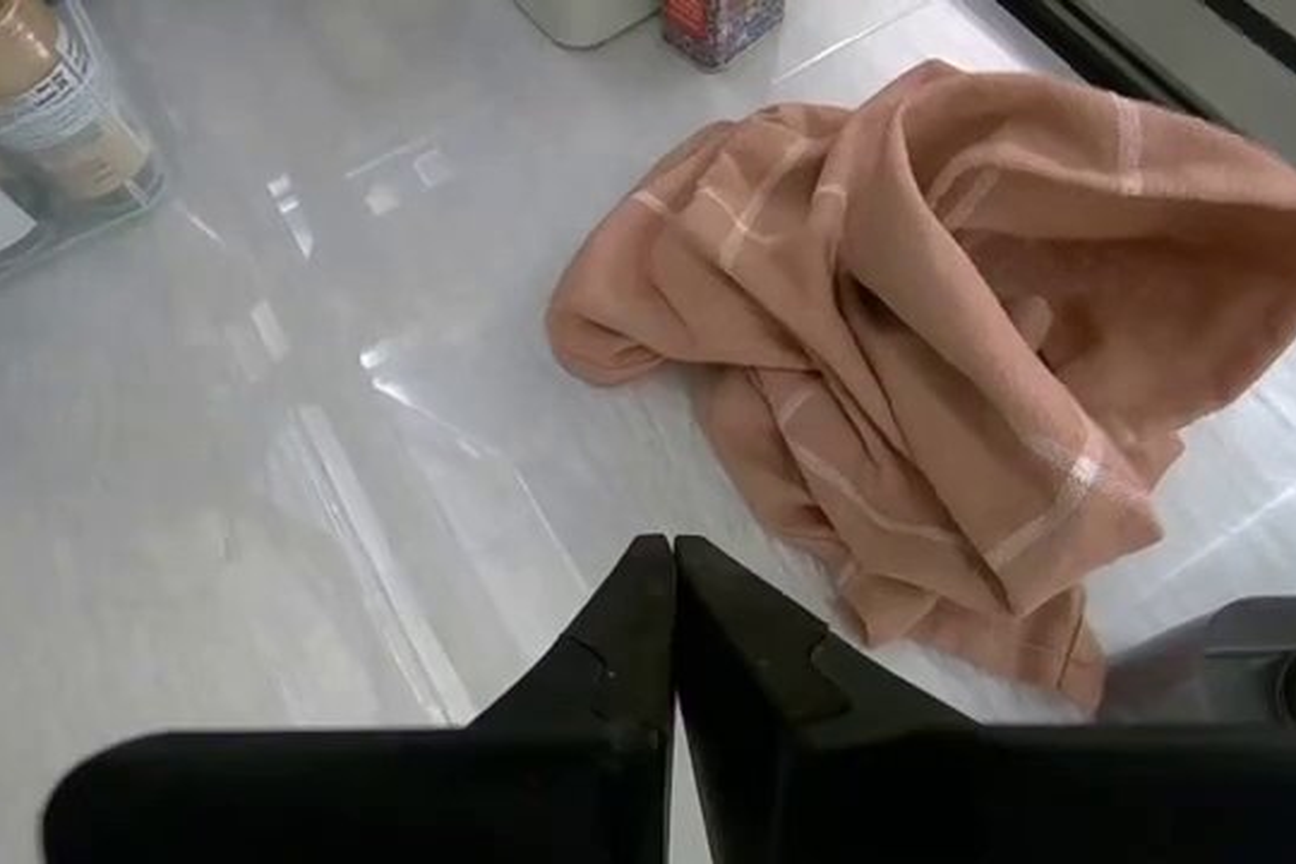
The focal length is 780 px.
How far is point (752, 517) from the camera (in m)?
0.35
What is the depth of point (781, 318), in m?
0.30
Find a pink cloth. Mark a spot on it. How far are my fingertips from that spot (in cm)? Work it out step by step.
Where the fingertips would meet: pixel (682, 567), depth ≈ 10.9 cm
Pink cloth: pixel (951, 337), depth ≈ 25.6 cm
Forward = object depth − fingertip depth = 25.6 − 10.9 = 14.7 cm
Right of the fingertips ≈ 10.3 cm
Down from the fingertips ≈ -5.1 cm
Total distance = √(forward² + right² + down²) = √(14.7² + 10.3² + (-5.1)²) = 18.7 cm
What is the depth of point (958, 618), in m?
0.32
